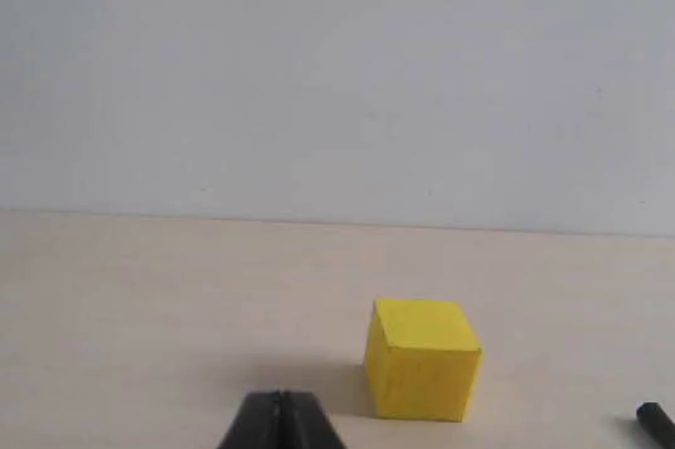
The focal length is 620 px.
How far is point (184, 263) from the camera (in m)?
0.592
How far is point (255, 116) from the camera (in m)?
0.643
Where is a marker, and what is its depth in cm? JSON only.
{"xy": [663, 432], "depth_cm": 40.5}
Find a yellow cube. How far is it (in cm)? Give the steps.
Location: (421, 359)
Endpoints: (419, 419), (426, 299)
Size in pixels = sqrt((426 - 419)**2 + (419 - 299)**2) = 120 px
Actual size ~ 8.1 cm
Depth = focal length * actual size / size in pixels = 620 * 8.1 / 120 = 41.9 cm
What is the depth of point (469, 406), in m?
0.425
